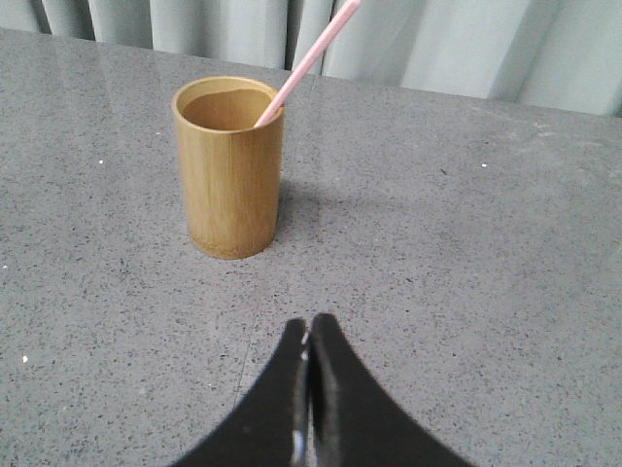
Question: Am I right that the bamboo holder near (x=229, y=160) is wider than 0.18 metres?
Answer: no

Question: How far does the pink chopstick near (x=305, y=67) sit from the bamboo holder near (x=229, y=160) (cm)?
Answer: 8.2 centimetres

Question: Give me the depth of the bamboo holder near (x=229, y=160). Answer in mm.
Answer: 337 millimetres

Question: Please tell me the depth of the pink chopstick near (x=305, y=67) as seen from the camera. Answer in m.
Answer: 0.310 metres

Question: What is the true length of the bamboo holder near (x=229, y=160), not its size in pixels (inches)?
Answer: 5.8 inches

